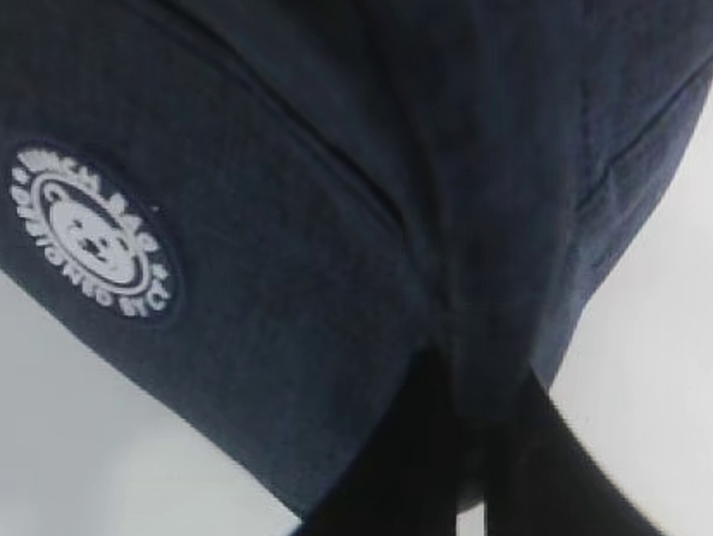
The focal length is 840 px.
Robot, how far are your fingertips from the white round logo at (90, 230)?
My estimate: 3.0 inches.
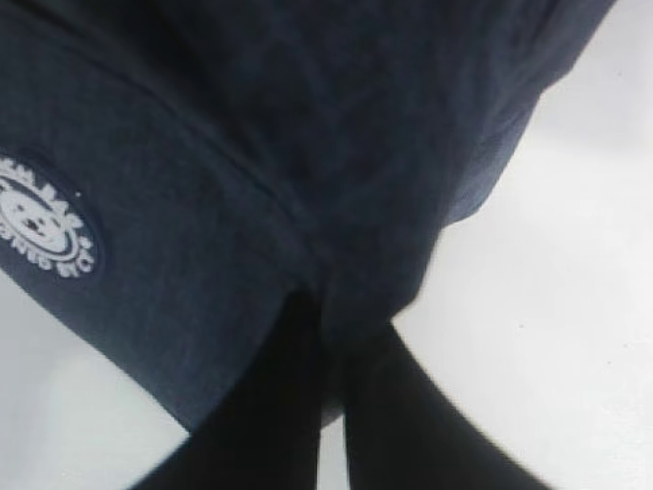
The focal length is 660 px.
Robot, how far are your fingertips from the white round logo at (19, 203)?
My estimate: 3.0 inches.
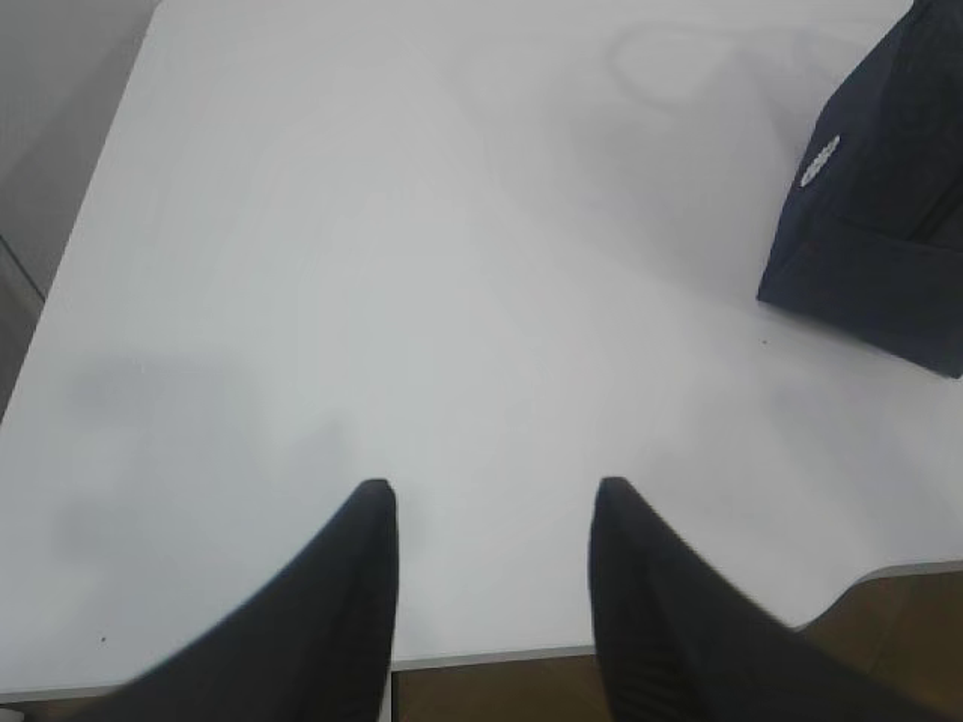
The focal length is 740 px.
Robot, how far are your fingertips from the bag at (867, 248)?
My estimate: 13.5 inches.
